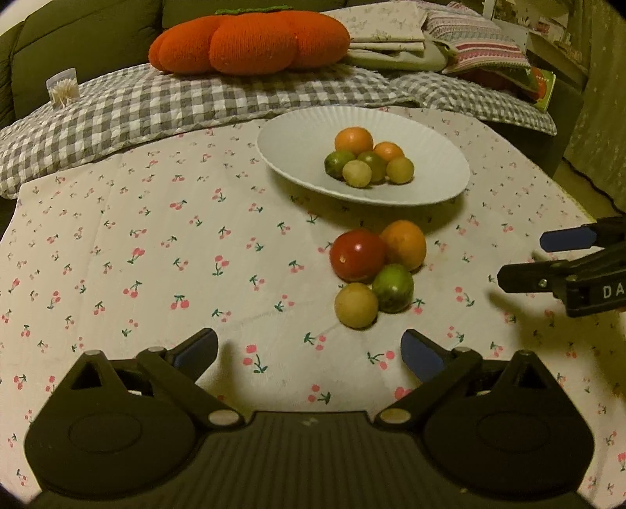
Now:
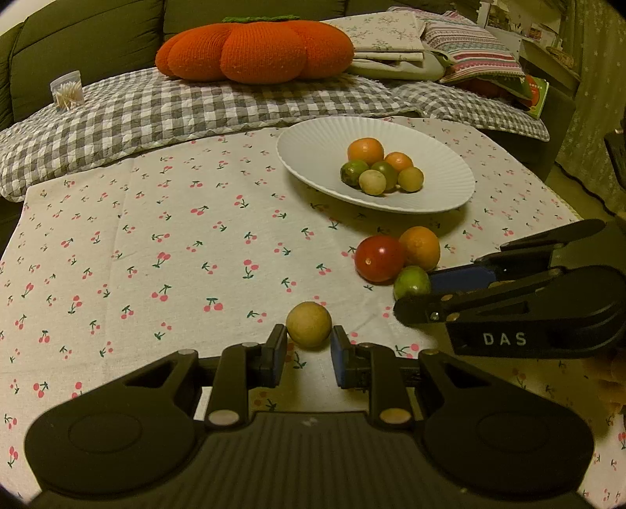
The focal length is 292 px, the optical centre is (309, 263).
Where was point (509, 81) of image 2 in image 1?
[514, 73]
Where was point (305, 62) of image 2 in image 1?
[296, 52]
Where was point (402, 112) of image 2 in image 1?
[398, 102]
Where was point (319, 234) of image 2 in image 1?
[295, 229]
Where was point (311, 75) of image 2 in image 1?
[303, 65]
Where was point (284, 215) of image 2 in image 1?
[260, 209]
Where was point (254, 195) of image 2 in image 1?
[233, 189]
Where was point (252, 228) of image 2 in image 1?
[227, 223]
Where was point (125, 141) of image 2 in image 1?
[114, 137]
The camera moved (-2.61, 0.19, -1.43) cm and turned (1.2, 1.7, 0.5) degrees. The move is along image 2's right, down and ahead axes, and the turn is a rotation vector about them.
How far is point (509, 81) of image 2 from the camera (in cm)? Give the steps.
In image 1: (514, 73)
Lens distortion: too large to triangulate
Depth by eye ~ 55.4 cm
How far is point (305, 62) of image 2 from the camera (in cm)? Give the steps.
In image 1: (296, 52)
Lens distortion: too large to triangulate
Depth by eye ~ 36.8 cm
